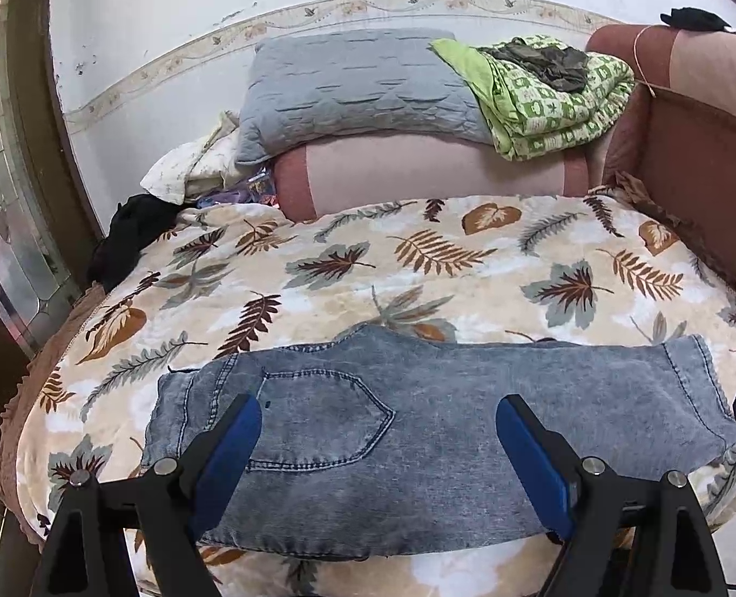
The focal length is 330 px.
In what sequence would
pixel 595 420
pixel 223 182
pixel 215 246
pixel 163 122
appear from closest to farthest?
pixel 595 420, pixel 215 246, pixel 223 182, pixel 163 122

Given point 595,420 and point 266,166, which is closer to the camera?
point 595,420

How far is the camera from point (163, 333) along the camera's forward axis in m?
0.456

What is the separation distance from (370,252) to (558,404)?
0.399 m

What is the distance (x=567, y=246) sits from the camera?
509 mm

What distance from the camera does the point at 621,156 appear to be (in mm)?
638

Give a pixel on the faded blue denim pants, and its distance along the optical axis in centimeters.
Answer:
(432, 423), 27.6 centimeters

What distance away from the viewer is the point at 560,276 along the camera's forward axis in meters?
0.448

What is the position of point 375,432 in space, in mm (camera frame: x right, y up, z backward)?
(6, -117, -273)

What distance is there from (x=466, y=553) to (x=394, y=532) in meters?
0.067

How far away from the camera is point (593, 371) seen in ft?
0.920

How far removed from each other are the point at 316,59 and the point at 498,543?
3.137 feet

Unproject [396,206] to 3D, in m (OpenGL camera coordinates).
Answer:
(0.063, 0.208, -0.731)

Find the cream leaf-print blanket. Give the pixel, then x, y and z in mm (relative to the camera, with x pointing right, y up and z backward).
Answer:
[432, 272], at (98, 40, -502)

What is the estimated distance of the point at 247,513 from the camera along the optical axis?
0.661 ft

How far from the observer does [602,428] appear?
23.7cm

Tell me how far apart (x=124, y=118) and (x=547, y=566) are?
4.980ft

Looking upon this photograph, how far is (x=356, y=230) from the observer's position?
2.154ft

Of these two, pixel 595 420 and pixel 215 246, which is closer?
pixel 595 420
